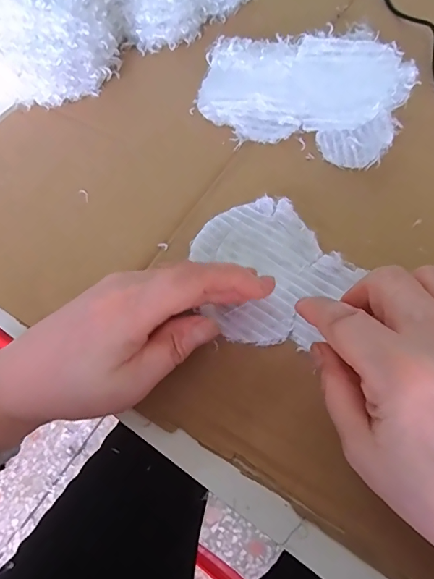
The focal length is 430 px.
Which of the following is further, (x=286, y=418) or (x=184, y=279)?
(x=286, y=418)

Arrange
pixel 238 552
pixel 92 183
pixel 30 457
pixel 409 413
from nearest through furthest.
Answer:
pixel 409 413 → pixel 92 183 → pixel 238 552 → pixel 30 457

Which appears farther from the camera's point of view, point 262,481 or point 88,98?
point 88,98

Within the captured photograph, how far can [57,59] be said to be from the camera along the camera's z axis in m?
0.33

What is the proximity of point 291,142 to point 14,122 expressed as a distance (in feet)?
0.76

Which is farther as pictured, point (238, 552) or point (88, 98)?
point (238, 552)

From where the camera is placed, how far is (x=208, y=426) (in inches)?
9.51

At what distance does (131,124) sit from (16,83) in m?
0.10

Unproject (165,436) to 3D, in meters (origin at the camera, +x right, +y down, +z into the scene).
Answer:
(-0.030, 0.086, 0.249)

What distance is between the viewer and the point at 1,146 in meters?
0.35

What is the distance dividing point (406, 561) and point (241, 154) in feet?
0.92

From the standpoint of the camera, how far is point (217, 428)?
0.24 meters

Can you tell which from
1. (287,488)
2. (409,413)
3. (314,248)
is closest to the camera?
(409,413)

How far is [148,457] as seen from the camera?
0.42 meters

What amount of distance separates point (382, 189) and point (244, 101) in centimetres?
12.6

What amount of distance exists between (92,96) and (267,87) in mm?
153

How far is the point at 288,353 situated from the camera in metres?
0.26

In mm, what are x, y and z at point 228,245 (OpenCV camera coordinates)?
(8, -30, 290)

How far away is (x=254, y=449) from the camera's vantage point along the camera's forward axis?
9.27 inches

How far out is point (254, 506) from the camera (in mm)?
230

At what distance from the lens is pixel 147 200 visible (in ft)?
1.05

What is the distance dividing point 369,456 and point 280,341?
96 millimetres

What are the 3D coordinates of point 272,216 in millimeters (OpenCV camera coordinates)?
(38, -50, 294)
